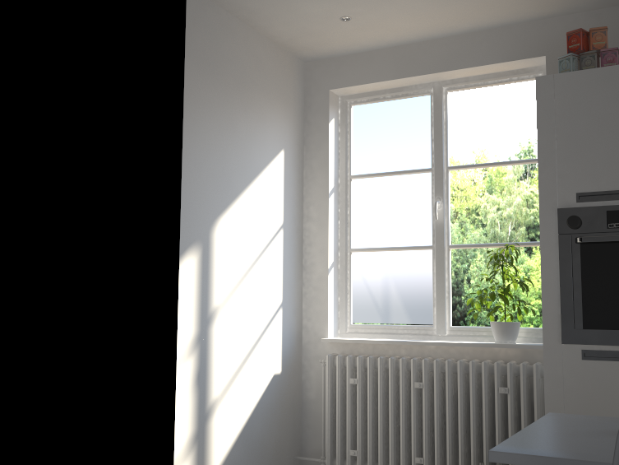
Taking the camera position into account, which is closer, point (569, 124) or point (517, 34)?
point (569, 124)

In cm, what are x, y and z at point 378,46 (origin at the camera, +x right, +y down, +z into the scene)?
(41, -112, 440)

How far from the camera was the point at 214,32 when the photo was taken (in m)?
3.76

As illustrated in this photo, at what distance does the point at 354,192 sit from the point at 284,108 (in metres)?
0.70

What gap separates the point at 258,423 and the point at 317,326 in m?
0.74

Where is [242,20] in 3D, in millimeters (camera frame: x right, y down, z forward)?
(-367, -1167, 3993)

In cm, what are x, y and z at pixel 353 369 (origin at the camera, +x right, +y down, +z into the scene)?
(25, 79, 419)

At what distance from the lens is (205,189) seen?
3.62 meters

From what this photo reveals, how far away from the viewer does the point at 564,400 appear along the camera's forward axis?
3.29m

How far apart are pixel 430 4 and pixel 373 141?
3.35 ft

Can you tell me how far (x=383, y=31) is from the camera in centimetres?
417

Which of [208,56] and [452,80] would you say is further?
[452,80]

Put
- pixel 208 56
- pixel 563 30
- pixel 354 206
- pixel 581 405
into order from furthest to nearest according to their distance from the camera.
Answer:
pixel 354 206
pixel 563 30
pixel 208 56
pixel 581 405

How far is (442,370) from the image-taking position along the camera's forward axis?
395cm

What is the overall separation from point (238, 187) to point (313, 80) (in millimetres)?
1101

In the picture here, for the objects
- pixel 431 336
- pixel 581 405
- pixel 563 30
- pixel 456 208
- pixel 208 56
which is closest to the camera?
pixel 581 405

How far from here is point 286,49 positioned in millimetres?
4442

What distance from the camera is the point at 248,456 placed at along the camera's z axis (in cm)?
387

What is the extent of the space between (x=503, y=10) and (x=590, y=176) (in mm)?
1100

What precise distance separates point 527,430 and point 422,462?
202 cm

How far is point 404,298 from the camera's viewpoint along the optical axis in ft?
14.5

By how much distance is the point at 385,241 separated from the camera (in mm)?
4499

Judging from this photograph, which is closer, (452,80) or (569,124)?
(569,124)
